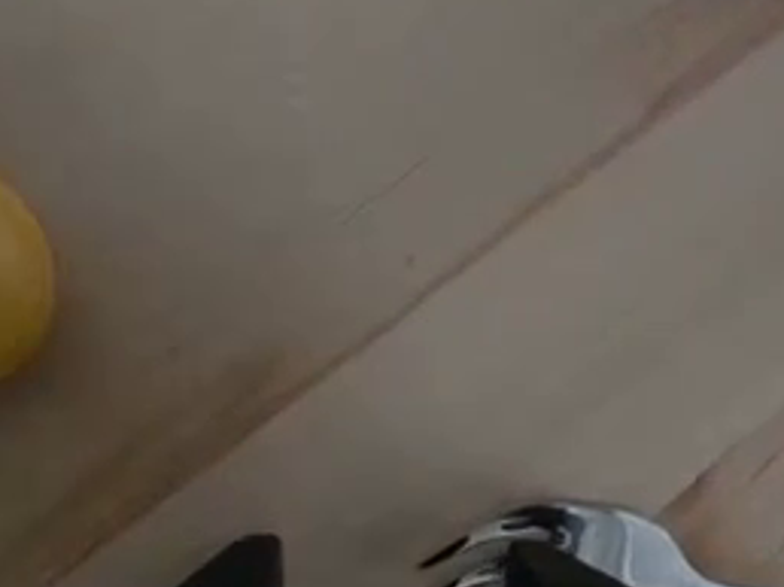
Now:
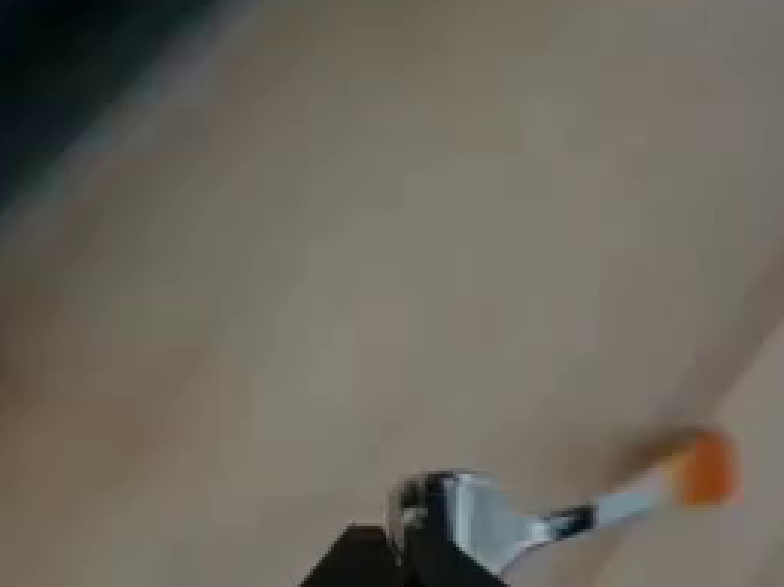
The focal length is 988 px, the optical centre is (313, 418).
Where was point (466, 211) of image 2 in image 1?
out of view
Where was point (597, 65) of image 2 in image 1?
out of view
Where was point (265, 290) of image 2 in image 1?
out of view
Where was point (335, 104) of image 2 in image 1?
out of view
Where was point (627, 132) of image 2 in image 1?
out of view
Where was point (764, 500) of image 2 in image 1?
out of view
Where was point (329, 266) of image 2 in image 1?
out of view
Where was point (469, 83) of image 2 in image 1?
out of view
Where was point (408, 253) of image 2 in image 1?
out of view
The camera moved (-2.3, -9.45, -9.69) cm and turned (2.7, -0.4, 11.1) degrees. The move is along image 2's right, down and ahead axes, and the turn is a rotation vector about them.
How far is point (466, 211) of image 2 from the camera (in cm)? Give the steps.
In image 1: out of view, so can't triangulate
Estimated depth ≈ 19.2 cm
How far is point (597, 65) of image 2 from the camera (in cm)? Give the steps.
In image 1: out of view, so can't triangulate
Estimated depth ≈ 20.3 cm
